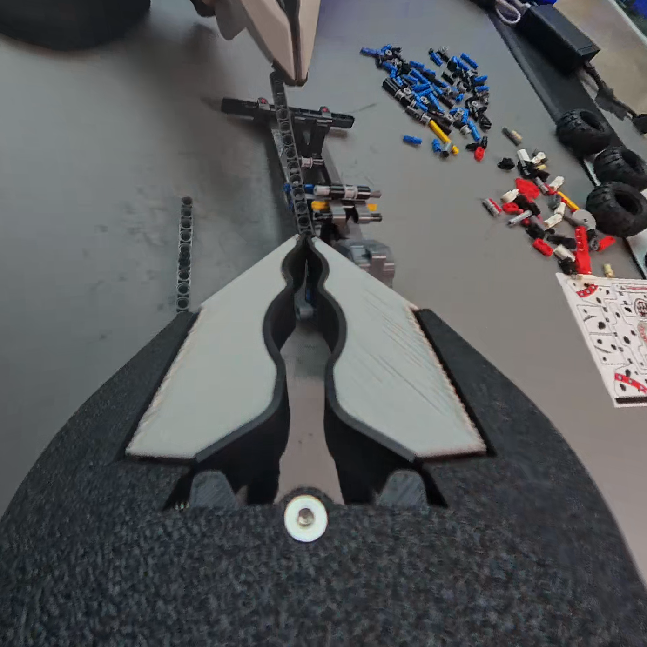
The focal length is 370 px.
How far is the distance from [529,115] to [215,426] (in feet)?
1.604

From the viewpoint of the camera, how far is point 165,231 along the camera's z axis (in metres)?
0.204

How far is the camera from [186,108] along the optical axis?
0.239m

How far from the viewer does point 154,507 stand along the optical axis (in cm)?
6.0

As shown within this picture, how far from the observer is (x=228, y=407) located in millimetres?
73

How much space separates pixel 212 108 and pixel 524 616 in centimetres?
29.2

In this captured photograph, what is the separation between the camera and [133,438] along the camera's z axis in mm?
68

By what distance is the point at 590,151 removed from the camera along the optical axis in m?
0.394

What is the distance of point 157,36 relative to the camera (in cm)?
25.2

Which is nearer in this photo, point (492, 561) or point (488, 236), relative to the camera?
point (492, 561)

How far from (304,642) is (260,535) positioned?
0.012 meters

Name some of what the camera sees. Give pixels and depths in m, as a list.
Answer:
- chassis (326, 168): 0.244 m

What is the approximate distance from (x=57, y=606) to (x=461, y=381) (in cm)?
7.1

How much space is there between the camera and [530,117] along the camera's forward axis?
1.320 feet

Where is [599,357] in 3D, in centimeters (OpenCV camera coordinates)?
(20.5, 2.1, 29.5)

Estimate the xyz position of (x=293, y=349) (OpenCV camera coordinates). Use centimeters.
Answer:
(-1.7, 1.2, 20.9)
